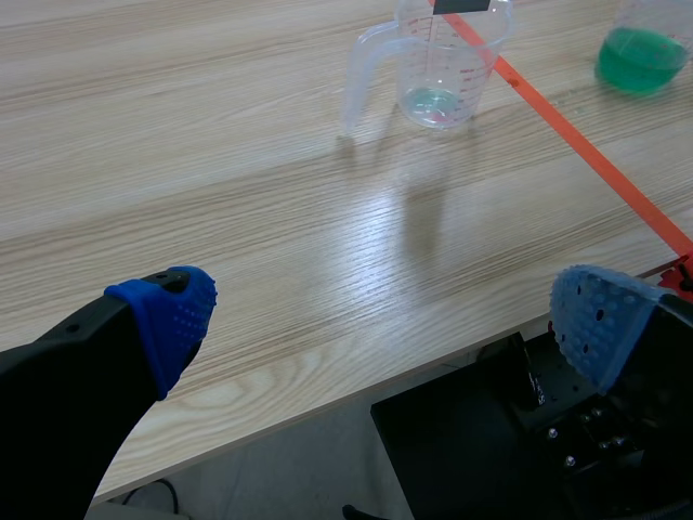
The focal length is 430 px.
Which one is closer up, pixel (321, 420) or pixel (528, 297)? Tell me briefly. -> Of pixel (321, 420) and pixel (528, 297), nearest the camera position is pixel (528, 297).
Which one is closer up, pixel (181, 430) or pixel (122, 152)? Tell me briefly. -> Of pixel (181, 430) and pixel (122, 152), nearest the camera position is pixel (181, 430).
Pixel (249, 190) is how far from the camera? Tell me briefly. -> Pixel (249, 190) lies at roughly 345 mm from the camera.
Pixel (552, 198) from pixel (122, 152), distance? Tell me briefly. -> Measured point to point, pixel (552, 198) and pixel (122, 152) are 365 mm apart.
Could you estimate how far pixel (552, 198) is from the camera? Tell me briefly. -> Relative to the camera, pixel (552, 198) sits at a depth of 347 mm.
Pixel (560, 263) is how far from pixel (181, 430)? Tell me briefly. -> The distance of pixel (181, 430) from pixel (560, 263) is about 280 mm.
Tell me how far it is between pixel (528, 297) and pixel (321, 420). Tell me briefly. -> In the real scene, pixel (528, 297) and pixel (321, 420) are separated by 705 mm, point to point.
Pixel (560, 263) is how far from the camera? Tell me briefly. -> Pixel (560, 263) is at a depth of 313 mm.
